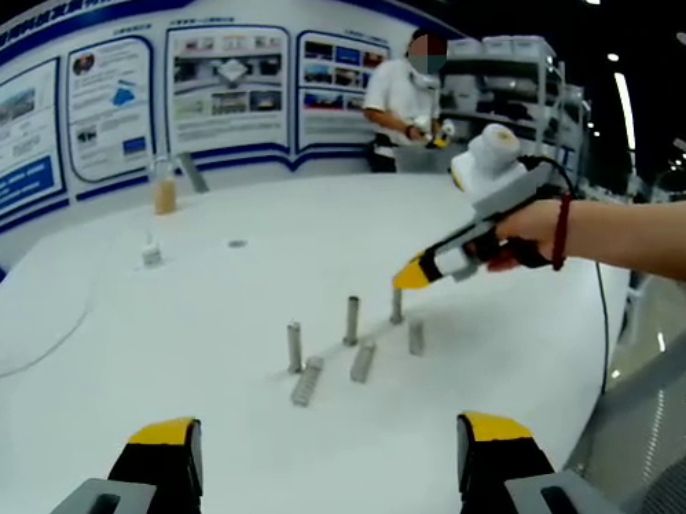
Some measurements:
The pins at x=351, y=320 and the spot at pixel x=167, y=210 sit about 73.2 cm from each other.
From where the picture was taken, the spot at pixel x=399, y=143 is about 156.5 cm away.
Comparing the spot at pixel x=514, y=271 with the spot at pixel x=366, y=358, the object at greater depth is the spot at pixel x=514, y=271.
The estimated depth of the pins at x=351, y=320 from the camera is 29.6 cm.
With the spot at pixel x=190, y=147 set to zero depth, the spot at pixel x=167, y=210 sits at -106.9 cm.
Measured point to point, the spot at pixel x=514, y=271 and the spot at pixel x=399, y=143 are 126.0 cm apart.
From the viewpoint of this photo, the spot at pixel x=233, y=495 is 14.7 cm away.
